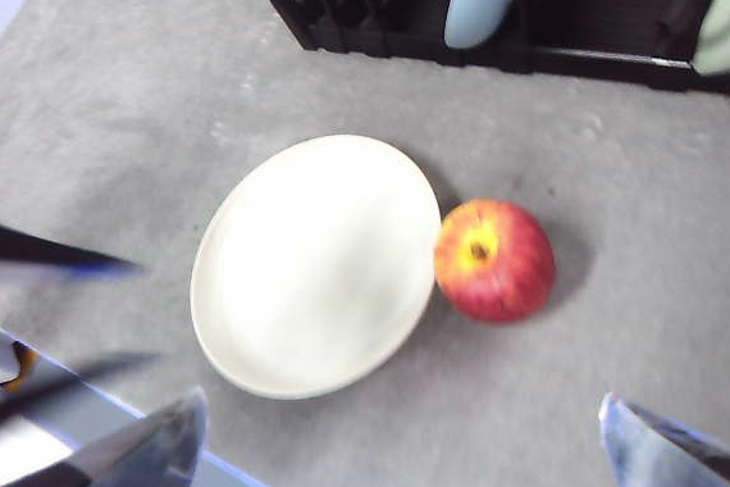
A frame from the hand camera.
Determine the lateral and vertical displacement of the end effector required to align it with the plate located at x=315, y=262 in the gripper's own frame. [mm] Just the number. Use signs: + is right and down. -71, 62
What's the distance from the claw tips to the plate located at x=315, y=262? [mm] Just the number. 322
